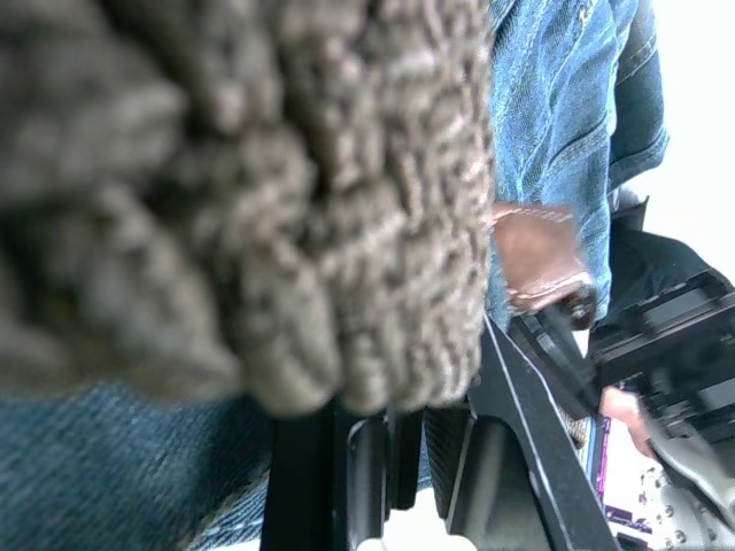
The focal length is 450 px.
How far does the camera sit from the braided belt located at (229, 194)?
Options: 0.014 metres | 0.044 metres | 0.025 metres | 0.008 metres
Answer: 0.044 metres
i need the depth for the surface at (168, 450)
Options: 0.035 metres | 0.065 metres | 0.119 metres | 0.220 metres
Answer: 0.065 metres
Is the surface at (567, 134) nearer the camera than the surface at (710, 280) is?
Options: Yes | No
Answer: No
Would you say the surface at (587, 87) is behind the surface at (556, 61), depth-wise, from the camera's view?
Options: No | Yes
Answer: Yes
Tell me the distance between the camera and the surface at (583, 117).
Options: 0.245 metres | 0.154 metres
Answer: 0.245 metres
